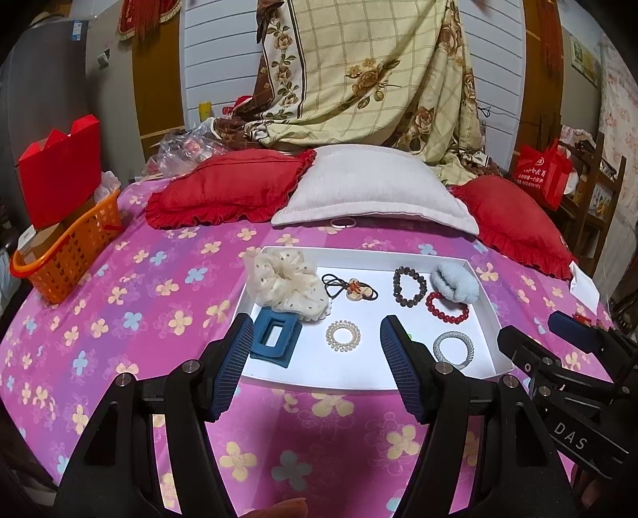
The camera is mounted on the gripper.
Q1. How far does the camera sit from pixel (x=276, y=146)? Answer in mm. No need to be exact.
A1. 804 millimeters

Q2. Pixel (x=115, y=184) is less than 200 millimeters from camera, true? (yes/no)
A2. no

Q3. Report the depth value at pixel (x=114, y=322). Answer in mm. No need to be exact.
A3. 276 millimeters

Q4. Estimate depth: pixel (x=254, y=381). Answer in mm. No need to be exact.
A4. 223 millimeters

Q5. How far into the scene is pixel (x=299, y=410), counting from the camera? Answer in mm. No need to be exact.
A5. 216 millimeters

